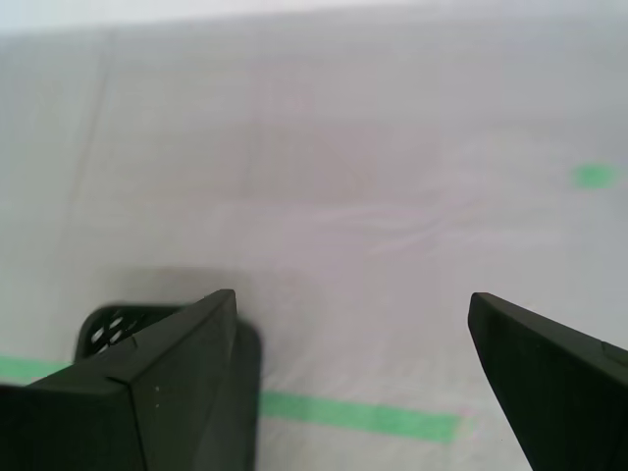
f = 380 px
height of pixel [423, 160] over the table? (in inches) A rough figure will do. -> 0 in.
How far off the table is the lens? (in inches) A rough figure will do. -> 13 in.
